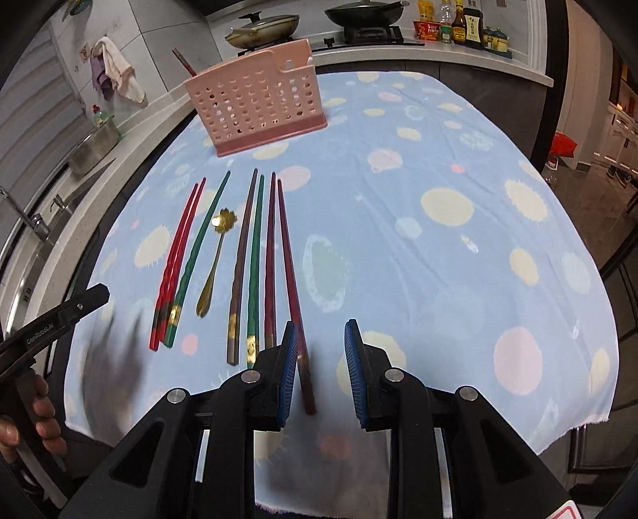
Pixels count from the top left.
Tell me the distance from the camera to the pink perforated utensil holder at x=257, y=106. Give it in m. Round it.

Roughly 0.29 m.

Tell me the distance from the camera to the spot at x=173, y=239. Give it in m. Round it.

Roughly 0.26 m.

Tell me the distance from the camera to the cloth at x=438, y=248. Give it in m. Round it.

Roughly 0.18 m.

